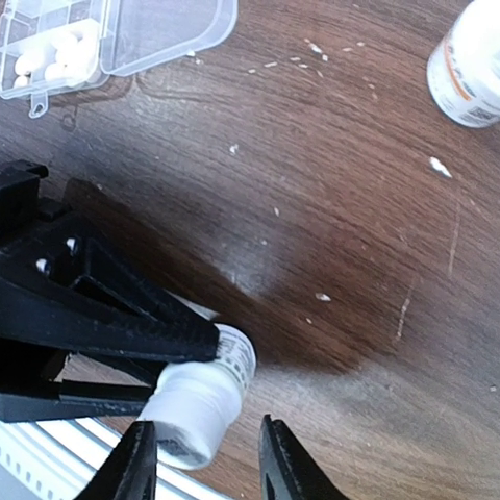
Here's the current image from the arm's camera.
- In a horizontally mirrored copy of this shot, the white vial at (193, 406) sits on which side of the white bottle at (478, 72), right or left?
- right
- If a cursor that belongs on the white vial sat on the white bottle at (478, 72) instead, which way would it be off, left or right?
- right
